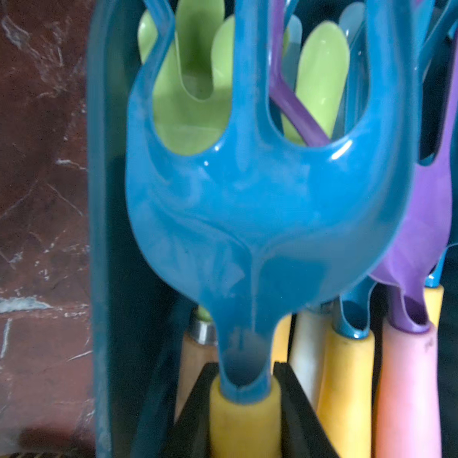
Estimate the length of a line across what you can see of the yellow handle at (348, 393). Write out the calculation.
True span ~ 1.9 cm
Endpoints: (320, 392), (371, 394)
Apparent span = sqrt((371 - 320)**2 + (394 - 392)**2) = 51 px
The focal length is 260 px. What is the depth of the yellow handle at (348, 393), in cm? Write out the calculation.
Depth = focal length * true span / apparent span = 260 * 1.9 / 51 = 9.7 cm
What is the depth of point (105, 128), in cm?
7.9
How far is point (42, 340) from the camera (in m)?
0.147
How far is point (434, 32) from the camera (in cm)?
9.3
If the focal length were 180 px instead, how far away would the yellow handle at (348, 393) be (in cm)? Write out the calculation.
Depth = focal length * true span / apparent span = 180 * 1.9 / 51 = 6.7 cm
